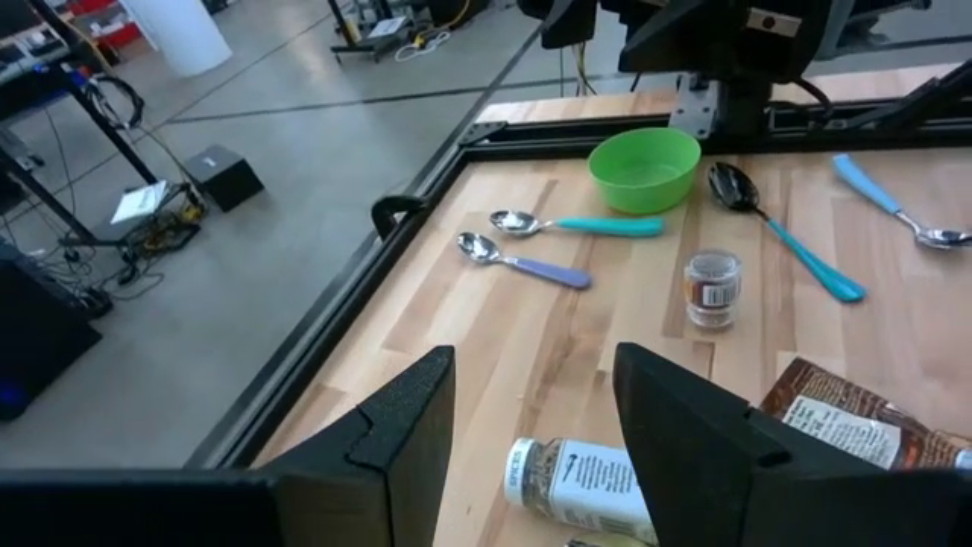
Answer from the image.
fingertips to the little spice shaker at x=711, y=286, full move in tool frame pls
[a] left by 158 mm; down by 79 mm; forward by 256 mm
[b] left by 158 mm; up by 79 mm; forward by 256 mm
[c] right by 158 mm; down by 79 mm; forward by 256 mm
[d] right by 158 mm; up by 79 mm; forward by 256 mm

c

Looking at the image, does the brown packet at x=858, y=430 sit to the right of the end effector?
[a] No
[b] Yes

b

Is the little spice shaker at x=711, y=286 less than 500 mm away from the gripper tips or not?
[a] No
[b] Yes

b

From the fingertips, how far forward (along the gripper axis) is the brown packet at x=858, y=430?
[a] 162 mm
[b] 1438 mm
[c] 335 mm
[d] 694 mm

a

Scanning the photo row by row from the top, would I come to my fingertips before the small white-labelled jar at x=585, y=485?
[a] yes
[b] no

a

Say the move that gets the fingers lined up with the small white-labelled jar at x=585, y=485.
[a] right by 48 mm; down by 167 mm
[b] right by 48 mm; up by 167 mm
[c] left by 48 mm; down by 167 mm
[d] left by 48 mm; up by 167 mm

a

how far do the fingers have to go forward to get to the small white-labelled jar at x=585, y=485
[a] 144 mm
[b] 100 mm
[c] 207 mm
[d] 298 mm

a

